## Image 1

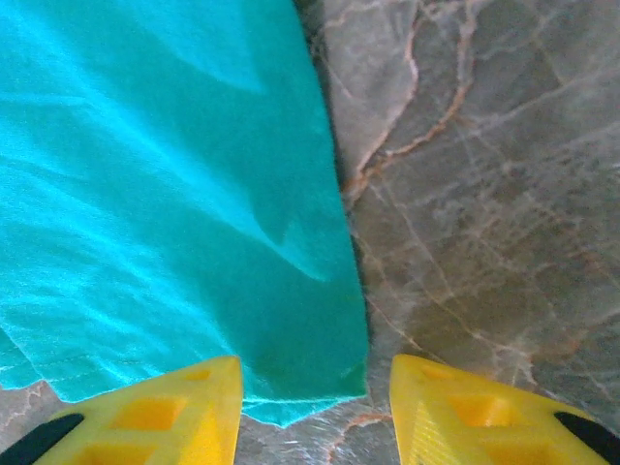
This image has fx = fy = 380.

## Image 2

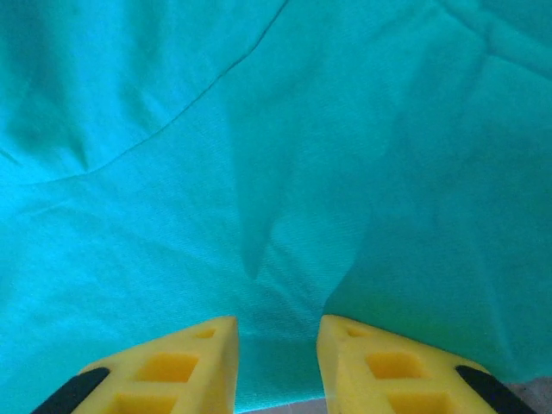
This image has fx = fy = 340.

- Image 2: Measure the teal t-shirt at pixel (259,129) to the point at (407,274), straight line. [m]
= 0.053
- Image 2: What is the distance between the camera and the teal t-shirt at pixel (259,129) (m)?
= 0.091
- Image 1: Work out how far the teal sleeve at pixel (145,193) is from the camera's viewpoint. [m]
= 0.093
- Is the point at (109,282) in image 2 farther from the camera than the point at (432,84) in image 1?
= yes
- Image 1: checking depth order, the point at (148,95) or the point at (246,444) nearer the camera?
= point at (148,95)
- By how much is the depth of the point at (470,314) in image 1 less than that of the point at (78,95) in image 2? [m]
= 0.031
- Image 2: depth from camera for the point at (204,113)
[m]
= 0.096
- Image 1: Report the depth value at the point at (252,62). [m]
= 0.070
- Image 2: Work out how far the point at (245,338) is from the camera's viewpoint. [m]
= 0.101
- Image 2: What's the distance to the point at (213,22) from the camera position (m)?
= 0.090
